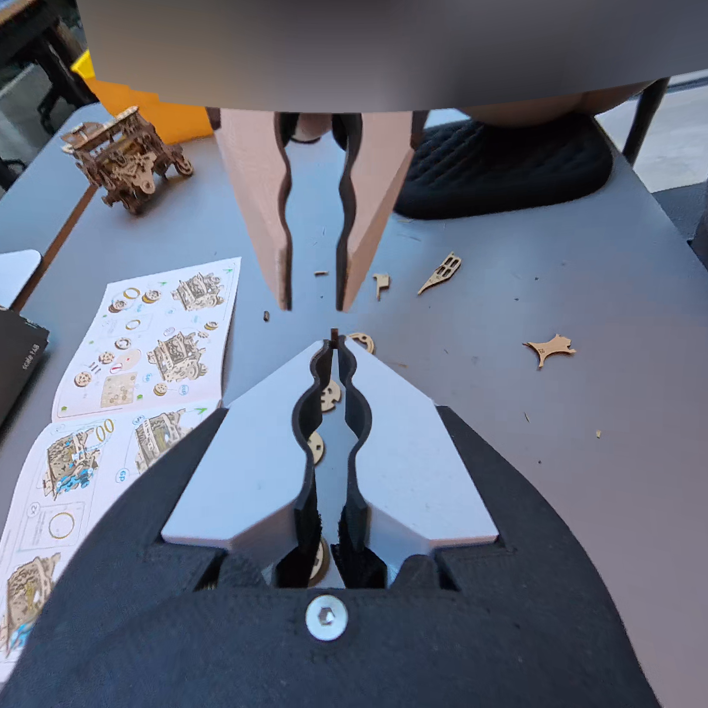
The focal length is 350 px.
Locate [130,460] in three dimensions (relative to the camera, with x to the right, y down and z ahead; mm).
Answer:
(-152, 72, 225)

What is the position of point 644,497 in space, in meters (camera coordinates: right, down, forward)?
(0.142, 0.071, 0.177)

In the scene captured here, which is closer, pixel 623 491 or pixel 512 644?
pixel 512 644

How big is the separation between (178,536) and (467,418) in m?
0.182

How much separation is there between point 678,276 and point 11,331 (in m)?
0.493

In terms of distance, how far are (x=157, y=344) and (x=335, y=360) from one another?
15.5cm

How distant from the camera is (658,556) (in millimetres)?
163

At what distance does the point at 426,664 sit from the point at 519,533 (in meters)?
0.030

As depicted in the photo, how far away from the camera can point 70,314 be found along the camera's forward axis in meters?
0.328

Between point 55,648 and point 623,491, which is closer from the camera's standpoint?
point 55,648

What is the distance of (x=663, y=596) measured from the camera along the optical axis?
0.154m

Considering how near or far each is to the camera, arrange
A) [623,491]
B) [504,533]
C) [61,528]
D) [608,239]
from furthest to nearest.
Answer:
[608,239], [61,528], [623,491], [504,533]

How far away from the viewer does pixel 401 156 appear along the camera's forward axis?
13.4 cm

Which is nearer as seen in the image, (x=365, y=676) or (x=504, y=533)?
(x=365, y=676)

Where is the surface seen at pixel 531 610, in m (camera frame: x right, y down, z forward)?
(0.027, 0.040, 0.054)

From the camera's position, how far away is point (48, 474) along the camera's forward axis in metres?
0.227

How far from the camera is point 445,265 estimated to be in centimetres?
28.2

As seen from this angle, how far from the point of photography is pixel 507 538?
64mm

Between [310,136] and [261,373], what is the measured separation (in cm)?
15.1

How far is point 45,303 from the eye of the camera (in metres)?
0.345

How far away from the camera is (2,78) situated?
3.887 m

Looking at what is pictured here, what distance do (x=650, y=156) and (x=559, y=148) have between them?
159.2 cm

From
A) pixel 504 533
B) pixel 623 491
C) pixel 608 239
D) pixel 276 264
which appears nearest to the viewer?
pixel 504 533
